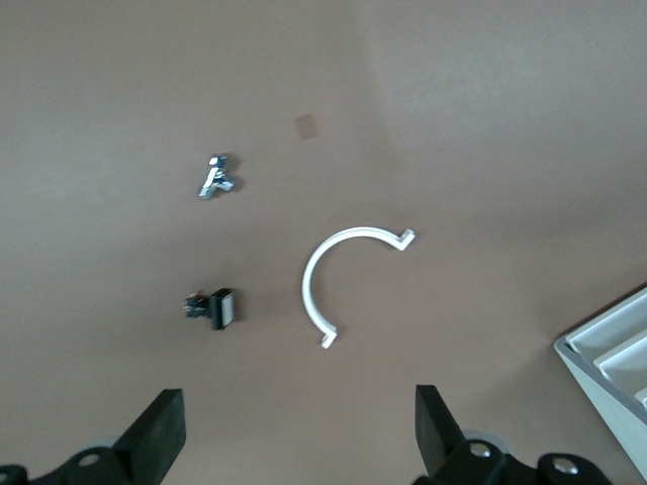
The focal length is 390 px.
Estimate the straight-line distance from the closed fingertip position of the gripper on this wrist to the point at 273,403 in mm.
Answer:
461

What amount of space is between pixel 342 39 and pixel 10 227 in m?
0.507

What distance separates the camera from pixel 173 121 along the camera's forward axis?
49.7 cm

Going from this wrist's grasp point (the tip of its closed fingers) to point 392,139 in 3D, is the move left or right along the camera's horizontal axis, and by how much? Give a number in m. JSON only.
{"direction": "right", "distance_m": 0.095}

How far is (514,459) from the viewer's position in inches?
4.30

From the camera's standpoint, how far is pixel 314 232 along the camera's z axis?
52.8 cm

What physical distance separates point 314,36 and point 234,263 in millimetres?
307

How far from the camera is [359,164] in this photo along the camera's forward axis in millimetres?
507

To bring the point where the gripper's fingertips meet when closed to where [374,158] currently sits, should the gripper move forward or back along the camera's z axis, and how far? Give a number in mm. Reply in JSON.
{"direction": "forward", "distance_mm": 341}

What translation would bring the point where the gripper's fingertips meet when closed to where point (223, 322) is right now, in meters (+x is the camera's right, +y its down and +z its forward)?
(-0.128, 0.040, 0.364)

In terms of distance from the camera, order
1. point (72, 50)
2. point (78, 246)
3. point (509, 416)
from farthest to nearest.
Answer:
point (509, 416)
point (78, 246)
point (72, 50)

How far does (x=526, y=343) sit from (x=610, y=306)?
0.412 ft

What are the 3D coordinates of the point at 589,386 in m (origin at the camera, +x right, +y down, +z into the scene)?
(0.346, 0.183, 0.510)

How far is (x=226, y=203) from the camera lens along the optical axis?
520 millimetres

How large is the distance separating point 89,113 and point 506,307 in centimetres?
61.5

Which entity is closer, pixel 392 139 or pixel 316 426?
pixel 392 139

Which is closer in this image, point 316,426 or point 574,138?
point 574,138

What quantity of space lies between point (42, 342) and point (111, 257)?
0.174 m

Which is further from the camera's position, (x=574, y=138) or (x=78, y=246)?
(x=78, y=246)

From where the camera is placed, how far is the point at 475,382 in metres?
0.576

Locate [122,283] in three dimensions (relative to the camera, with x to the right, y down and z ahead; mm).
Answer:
(-286, 51, 546)

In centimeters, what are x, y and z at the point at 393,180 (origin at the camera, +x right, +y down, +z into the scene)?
(8.7, -8.7, 51.1)

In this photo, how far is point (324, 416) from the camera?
59.0cm

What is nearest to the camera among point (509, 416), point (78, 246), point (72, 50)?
point (72, 50)

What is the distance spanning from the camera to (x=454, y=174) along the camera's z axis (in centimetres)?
50.8

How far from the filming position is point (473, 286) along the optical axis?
54.2 centimetres

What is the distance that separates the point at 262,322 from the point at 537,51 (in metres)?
0.500
